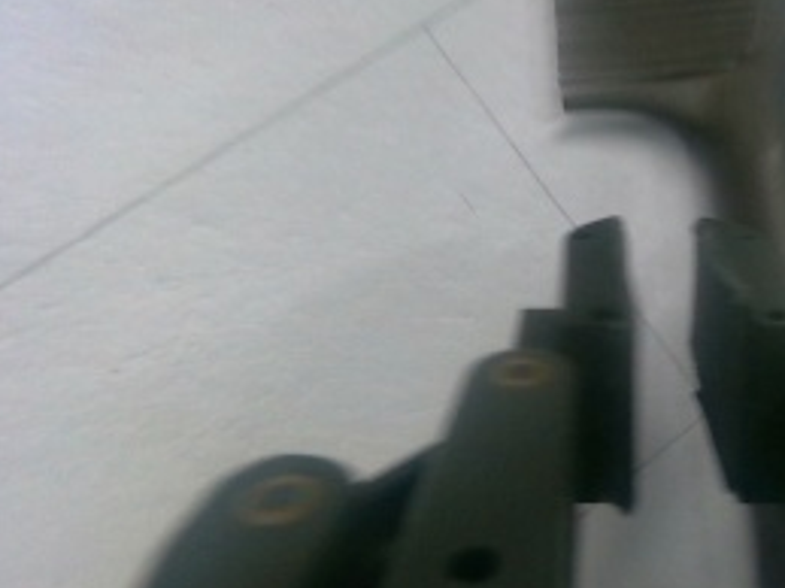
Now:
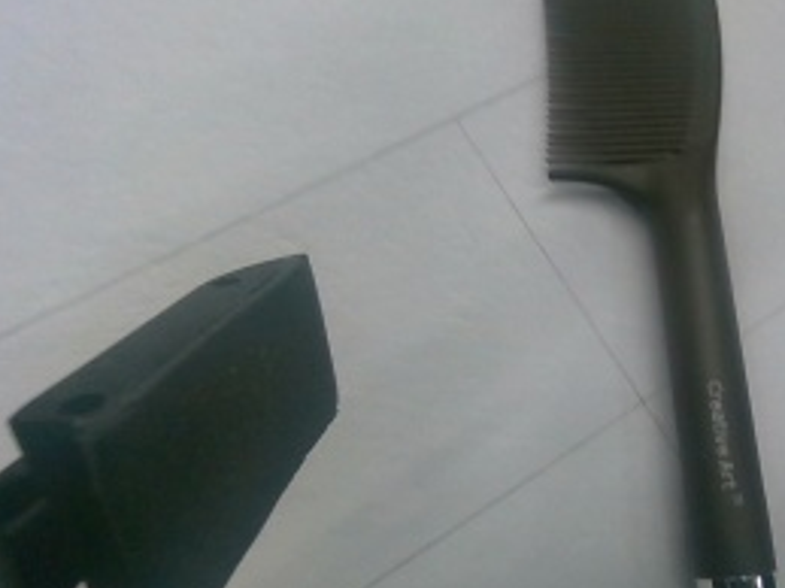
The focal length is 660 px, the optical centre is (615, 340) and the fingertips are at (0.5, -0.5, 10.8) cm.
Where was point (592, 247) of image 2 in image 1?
[626, 197]
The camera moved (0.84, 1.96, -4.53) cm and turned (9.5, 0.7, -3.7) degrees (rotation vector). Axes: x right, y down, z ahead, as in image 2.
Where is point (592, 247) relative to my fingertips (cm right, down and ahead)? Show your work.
Same point in image 1: (626, 197)
Lens distortion: small
Without the rotation = (626, 197) rotated by (-9.5, -0.7, 3.7) degrees = (623, 309)
Shift in y = 309 - 247 = 62 px
Pixels from centre = 309 - 340 = -31 px
Depth = (focal length × move down - pixels from centre × move ahead) / shift = (660 × 1.96 - (-31) × (-4.53)) / 62 = (1293.6 - 140.43) / 62 = 1153.17 / 62 = 18.6 cm
Right of the camera = (x - centre x) × depth / focal length = (592 - 615) × 18.6 / 660 = -0.6 cm
Down from the camera = (y - centre y) × depth / focal length = (247 - 340) × 18.6 / 660 = -2.6 cm
From the fingertips = (right, down, depth) - fingertips = (-0.6, -2.6, 18.6) - (0.5, -0.5, 10.8) = (-1.1, -2.1, 7.8) cm
Between the fingers? no
